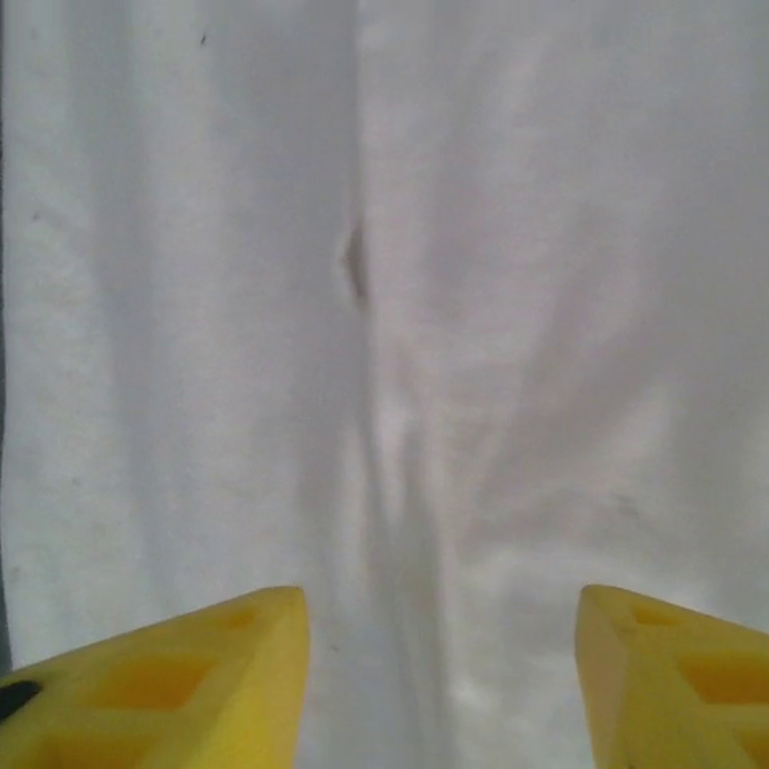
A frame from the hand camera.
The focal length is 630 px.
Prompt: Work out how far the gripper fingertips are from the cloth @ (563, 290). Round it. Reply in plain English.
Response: Right now, the cloth is 4 inches from the gripper tips.

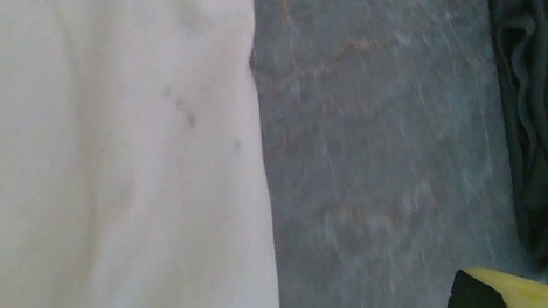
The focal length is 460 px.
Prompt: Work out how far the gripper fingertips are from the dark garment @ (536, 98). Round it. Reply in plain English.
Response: Right now, the dark garment @ (536, 98) is 10 inches from the gripper tips.

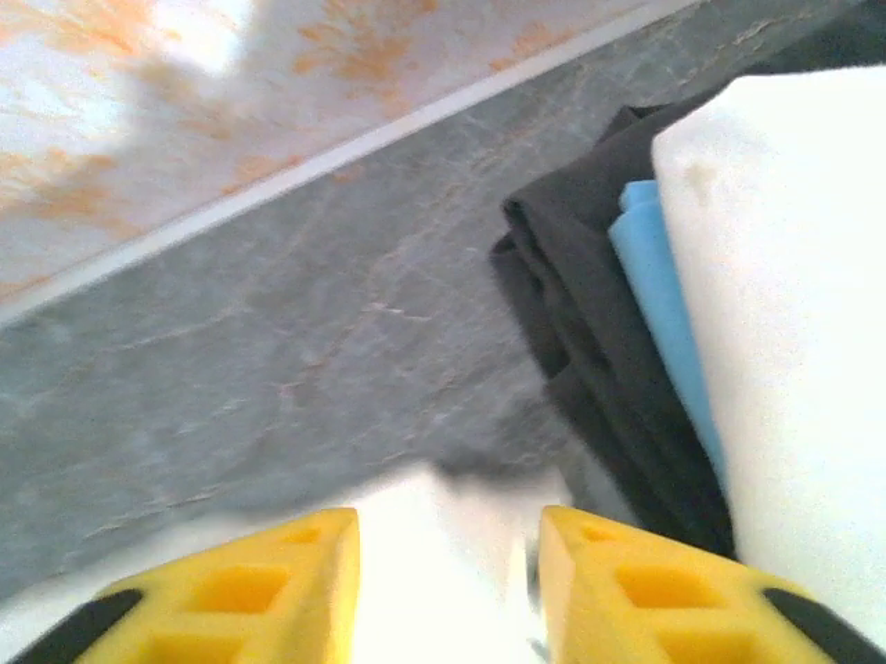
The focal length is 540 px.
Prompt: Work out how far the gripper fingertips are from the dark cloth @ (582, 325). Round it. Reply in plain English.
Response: Right now, the dark cloth @ (582, 325) is 4 inches from the gripper tips.

